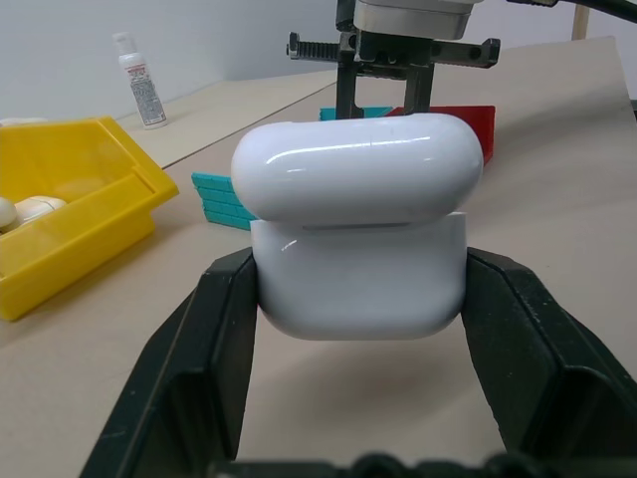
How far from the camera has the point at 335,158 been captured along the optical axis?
7.3 centimetres

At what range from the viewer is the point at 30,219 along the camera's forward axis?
26.8 centimetres

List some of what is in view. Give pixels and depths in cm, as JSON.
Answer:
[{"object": "white case", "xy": [357, 223], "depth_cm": 8.1}]

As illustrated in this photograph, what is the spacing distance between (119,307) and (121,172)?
10.2 cm

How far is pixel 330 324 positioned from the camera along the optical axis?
89 millimetres

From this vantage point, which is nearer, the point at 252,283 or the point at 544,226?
the point at 252,283

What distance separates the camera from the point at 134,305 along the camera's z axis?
0.617 feet

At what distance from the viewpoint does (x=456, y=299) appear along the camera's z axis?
0.088m

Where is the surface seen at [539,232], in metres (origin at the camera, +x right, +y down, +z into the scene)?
(0.100, -0.004, 0.174)

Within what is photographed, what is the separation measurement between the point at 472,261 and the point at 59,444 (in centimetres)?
13.5

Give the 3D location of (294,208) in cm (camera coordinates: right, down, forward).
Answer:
(-0.4, -0.6, 7.6)

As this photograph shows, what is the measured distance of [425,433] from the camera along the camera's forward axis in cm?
9.7

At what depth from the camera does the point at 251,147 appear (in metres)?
0.076

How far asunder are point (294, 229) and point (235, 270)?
0.050 ft

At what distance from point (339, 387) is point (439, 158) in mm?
76

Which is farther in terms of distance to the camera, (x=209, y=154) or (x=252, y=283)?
(x=209, y=154)

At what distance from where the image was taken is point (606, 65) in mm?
435

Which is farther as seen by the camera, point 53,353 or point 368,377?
point 53,353
